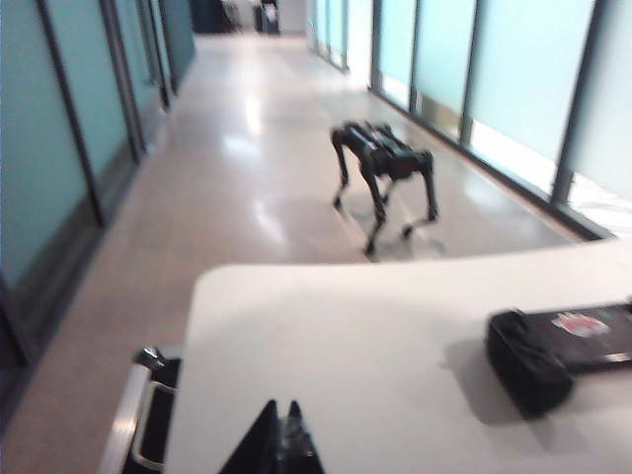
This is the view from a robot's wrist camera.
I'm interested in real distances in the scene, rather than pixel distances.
distance the spot at column 617, row 71 to the spot at column 323, row 41:
5.06 m.
depth of the spot at column 226, row 143:
3.44 m.
the spot at column 617, row 71 camera range:
1.84 m.
camera-to-spot at column 587, row 357 distance:
0.43 m.
closer one (the spot at column 306, row 223, the spot at column 323, row 41):
The spot at column 306, row 223.
nearer of the spot at column 258, row 71 and the spot at column 29, row 119:
The spot at column 29, row 119.
measured distance the spot at column 226, row 143 to the spot at column 306, row 223:
1.48 m.
